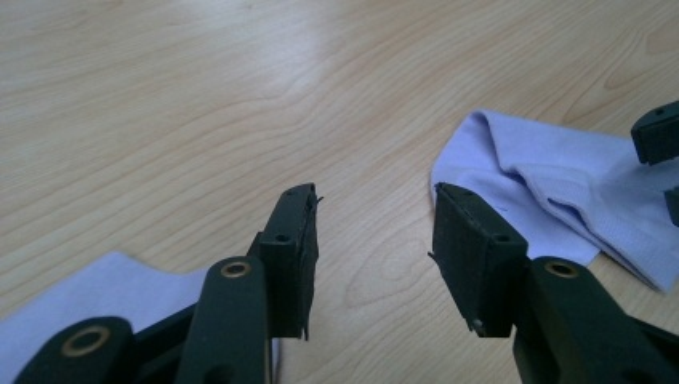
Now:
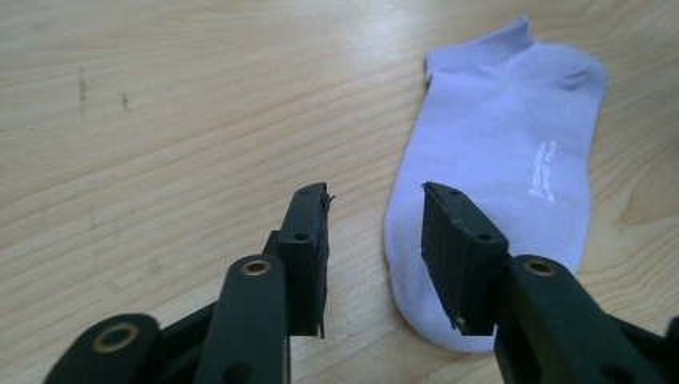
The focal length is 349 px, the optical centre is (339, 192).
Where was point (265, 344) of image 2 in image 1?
on the gripper
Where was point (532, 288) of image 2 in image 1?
on the gripper
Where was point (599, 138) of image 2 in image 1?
hidden
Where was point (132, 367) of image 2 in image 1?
on the gripper
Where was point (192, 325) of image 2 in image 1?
on the gripper
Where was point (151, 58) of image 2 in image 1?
out of view
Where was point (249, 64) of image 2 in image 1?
out of view
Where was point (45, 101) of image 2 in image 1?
out of view
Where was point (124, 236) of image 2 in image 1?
out of view
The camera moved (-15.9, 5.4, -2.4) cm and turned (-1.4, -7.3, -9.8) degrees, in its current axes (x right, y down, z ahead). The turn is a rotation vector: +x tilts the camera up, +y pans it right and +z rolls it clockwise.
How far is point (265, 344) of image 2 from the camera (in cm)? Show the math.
In image 1: it moves with the camera, so can't triangulate
Estimated depth ≈ 5.2 cm
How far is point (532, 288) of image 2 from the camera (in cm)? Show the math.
In image 1: it moves with the camera, so can't triangulate
Estimated depth ≈ 6.3 cm
